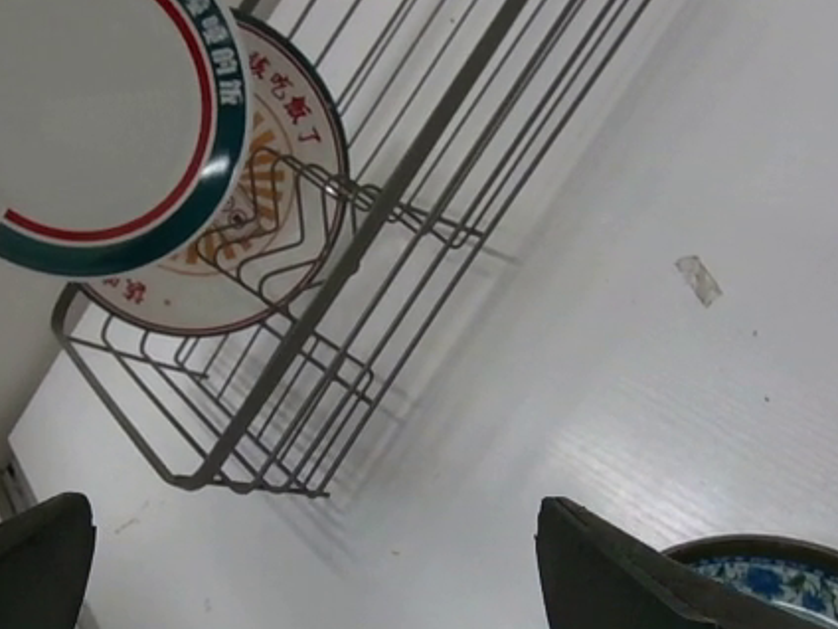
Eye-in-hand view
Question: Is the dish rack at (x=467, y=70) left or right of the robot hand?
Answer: right

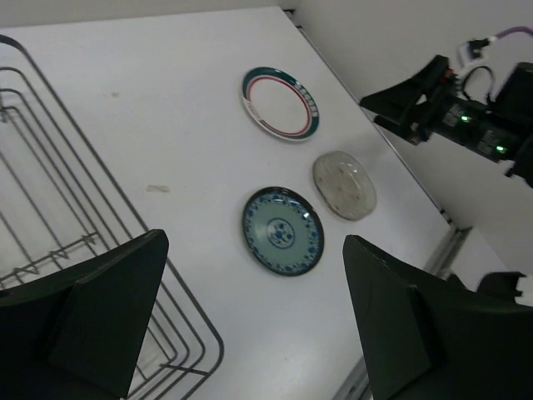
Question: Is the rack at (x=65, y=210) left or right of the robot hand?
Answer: left

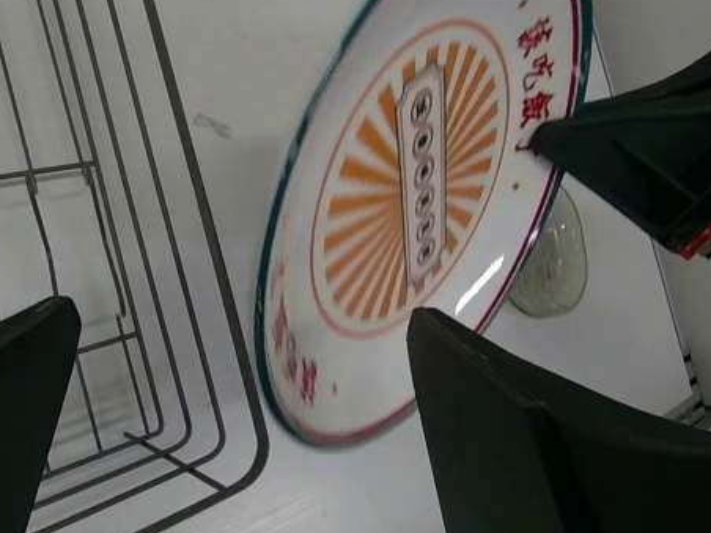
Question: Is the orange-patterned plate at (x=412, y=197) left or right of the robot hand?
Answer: right

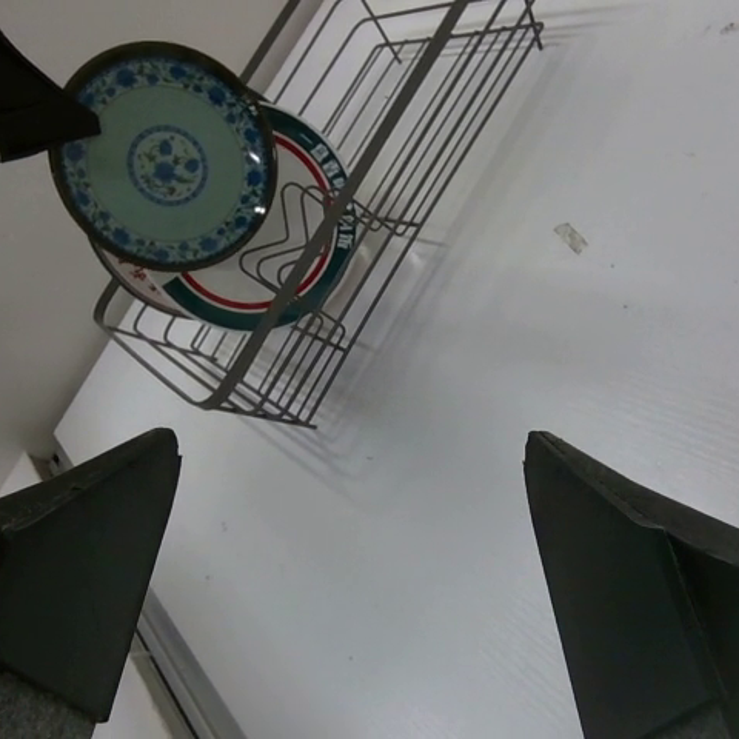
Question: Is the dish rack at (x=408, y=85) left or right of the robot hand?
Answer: right

